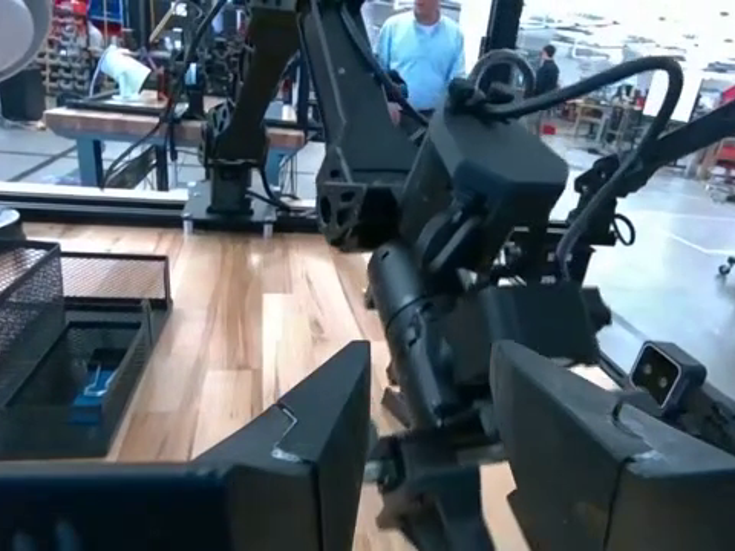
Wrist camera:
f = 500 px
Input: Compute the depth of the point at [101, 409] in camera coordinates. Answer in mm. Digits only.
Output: 329
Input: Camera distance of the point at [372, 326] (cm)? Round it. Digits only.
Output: 51
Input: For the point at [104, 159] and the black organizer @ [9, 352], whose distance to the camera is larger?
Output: point at [104, 159]
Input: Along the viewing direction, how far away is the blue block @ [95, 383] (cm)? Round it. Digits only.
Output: 37
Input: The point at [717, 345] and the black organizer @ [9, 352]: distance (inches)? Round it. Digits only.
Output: 117
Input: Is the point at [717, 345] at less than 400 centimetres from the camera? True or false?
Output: true
